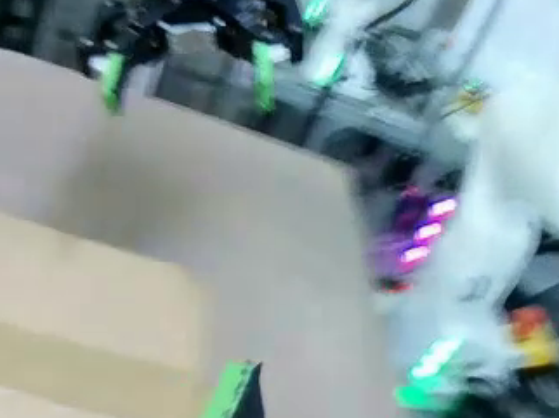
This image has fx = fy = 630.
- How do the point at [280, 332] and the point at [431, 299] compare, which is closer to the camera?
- the point at [280, 332]
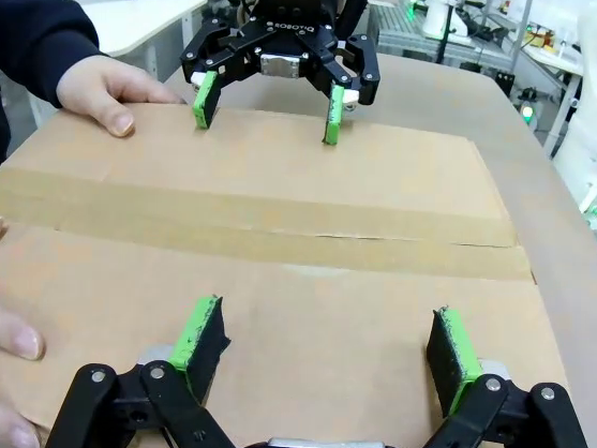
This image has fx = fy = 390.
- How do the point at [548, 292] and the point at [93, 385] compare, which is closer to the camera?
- the point at [93, 385]
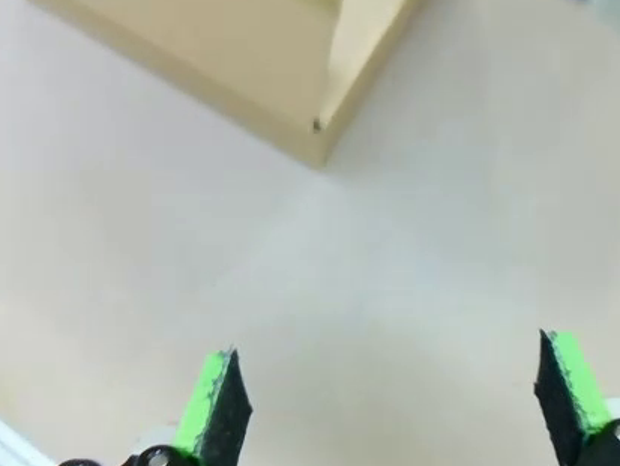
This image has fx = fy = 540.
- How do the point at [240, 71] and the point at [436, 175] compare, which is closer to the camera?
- the point at [240, 71]
